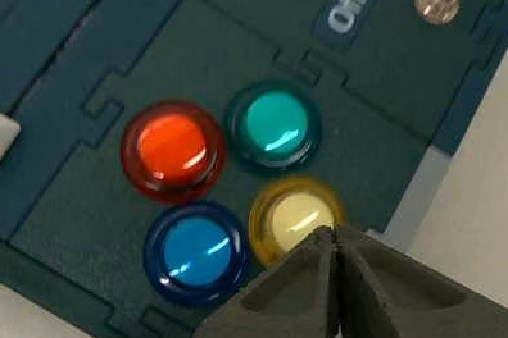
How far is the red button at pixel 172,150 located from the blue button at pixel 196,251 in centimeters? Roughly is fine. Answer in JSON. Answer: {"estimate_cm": 3}
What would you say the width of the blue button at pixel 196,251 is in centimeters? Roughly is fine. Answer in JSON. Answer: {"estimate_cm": 3}
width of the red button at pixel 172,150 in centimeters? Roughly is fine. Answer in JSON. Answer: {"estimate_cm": 3}
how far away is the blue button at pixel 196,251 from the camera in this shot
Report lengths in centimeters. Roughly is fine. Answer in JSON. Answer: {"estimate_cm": 17}
